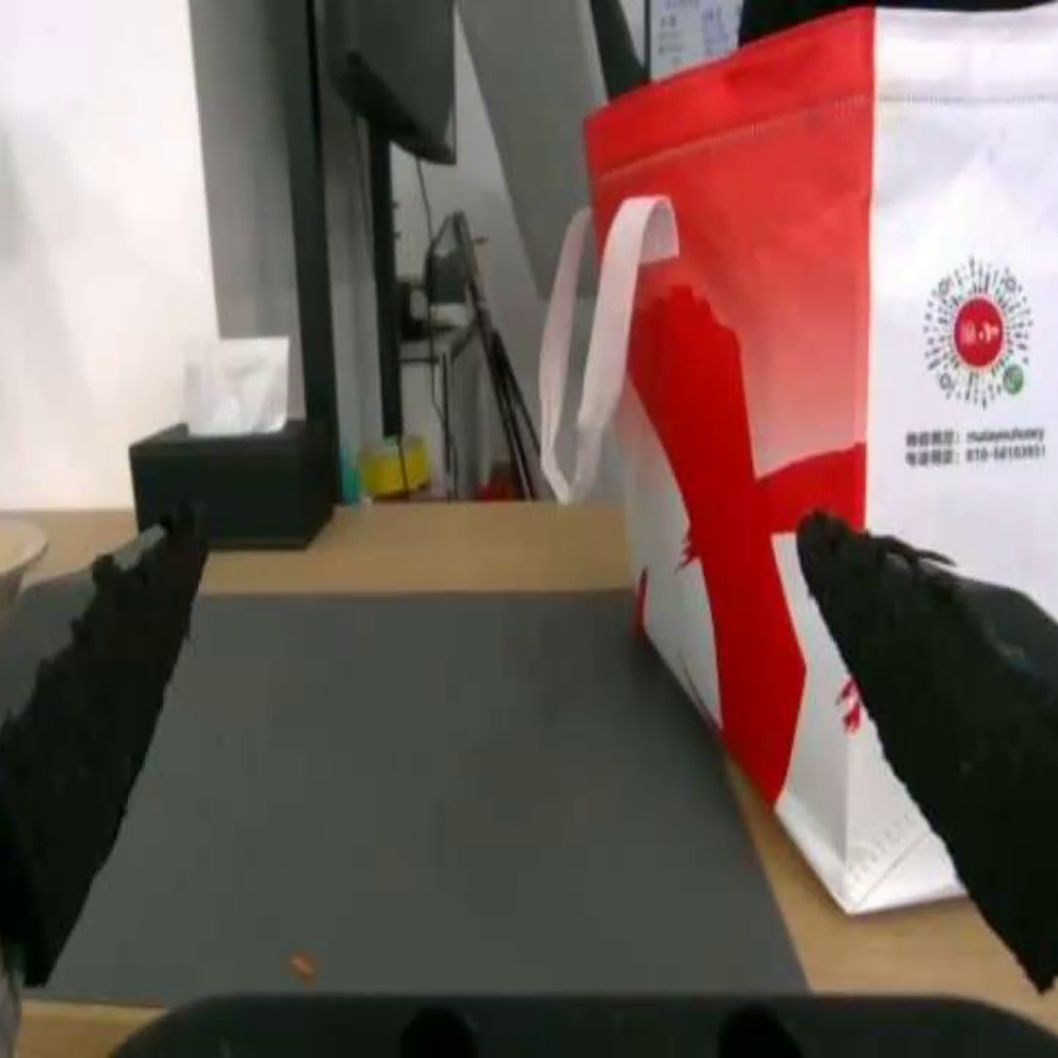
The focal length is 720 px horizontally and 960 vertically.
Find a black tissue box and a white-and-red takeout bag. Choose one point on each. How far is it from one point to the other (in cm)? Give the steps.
Black tissue box: pixel (266, 487), depth ≈ 77.6 cm
White-and-red takeout bag: pixel (873, 222), depth ≈ 28.9 cm
Difference across the image ≈ 37.5 cm
Depth difference = 77.6 - 28.9 = 48.7 cm
Total distance = √(difference across the image² + depth difference²) = √(37.5² + 48.7²) = 61.5 cm
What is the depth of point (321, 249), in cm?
101.4
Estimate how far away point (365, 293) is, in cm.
146.7
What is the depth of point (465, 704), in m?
0.494
